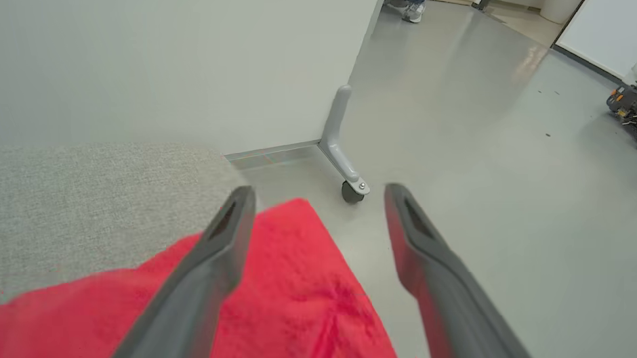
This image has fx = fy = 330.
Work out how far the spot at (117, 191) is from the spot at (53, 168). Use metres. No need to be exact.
0.06
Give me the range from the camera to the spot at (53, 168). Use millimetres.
263
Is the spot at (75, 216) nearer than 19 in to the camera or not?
Yes.
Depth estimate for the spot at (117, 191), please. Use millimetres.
265
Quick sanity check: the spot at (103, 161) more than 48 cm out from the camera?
No.
